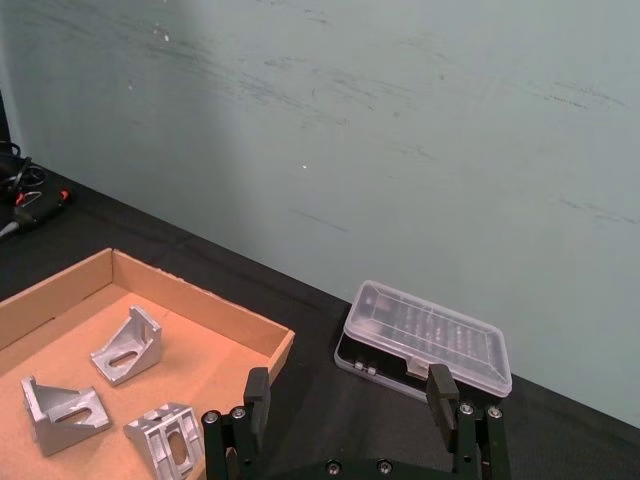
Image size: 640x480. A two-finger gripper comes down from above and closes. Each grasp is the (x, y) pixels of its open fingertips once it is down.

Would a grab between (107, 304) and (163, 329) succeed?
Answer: No

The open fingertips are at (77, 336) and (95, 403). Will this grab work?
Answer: No

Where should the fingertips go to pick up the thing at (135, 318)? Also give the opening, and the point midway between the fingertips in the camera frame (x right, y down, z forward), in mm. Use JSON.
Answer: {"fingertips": [[110, 332], [148, 374]], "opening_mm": 57, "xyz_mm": [-152, 89, 312]}

